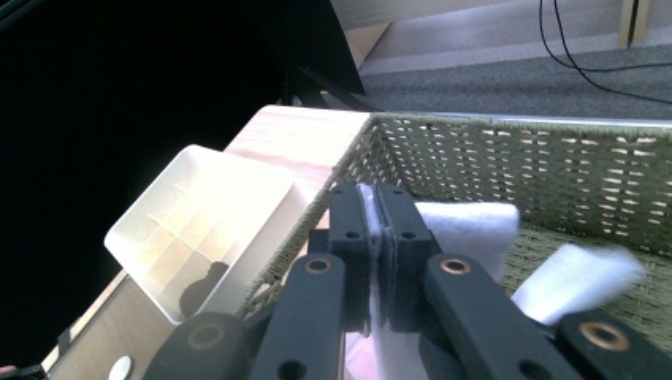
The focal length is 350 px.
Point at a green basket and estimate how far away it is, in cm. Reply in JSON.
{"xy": [582, 174], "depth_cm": 23.6}
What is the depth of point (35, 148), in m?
1.073
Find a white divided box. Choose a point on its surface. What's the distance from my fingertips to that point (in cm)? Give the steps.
Where the fingertips would meet: at (362, 208), depth ≈ 11.2 cm
White divided box: at (217, 209), depth ≈ 48.5 cm
Ahead = object depth − fingertip depth = 48.5 − 11.2 = 37.3 cm
Right of the fingertips ≈ -17.4 cm
Down from the fingertips ≈ 2.3 cm
Distance = √(ahead² + right² + down²) = √(37.3² + (-17.4)² + 2.3²) = 41.2 cm
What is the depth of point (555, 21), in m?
1.412
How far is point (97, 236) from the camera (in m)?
1.248
